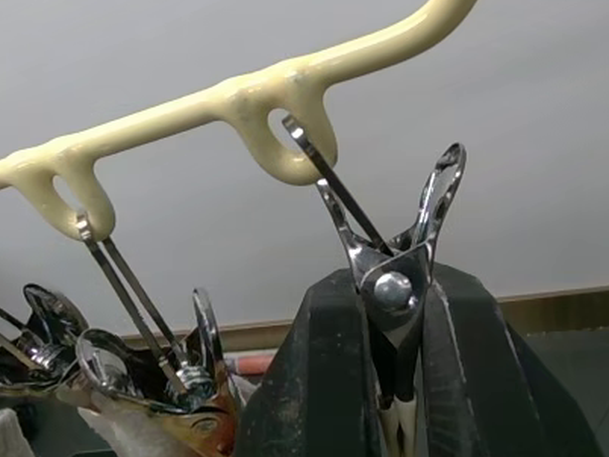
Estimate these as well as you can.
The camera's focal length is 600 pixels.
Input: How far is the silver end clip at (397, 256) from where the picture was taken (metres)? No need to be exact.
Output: Around 0.09 metres
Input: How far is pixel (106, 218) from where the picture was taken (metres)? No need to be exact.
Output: Around 0.15 metres
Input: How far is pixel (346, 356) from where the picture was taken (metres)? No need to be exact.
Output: Around 0.07 metres
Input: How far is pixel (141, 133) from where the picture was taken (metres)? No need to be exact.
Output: Around 0.13 metres
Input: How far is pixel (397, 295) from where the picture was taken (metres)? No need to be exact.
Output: Around 0.09 metres
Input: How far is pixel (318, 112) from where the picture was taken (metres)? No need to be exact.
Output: Around 0.11 metres
